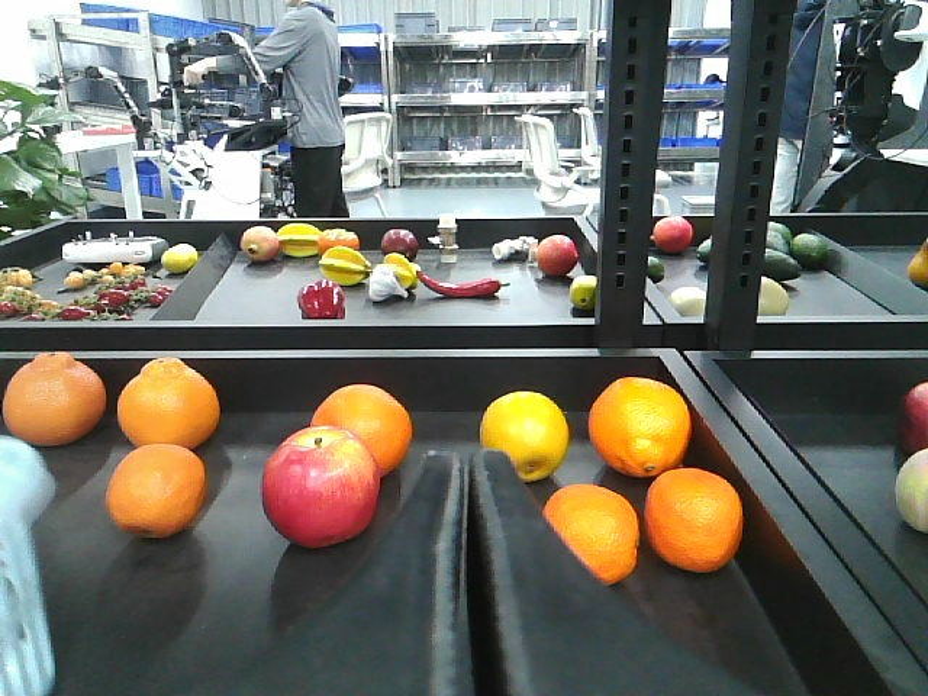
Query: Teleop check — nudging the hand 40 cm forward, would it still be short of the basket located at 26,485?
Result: no
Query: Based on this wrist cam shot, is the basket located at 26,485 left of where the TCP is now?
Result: yes
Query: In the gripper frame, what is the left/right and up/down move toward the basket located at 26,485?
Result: left: 24.3 cm and down: 15.7 cm
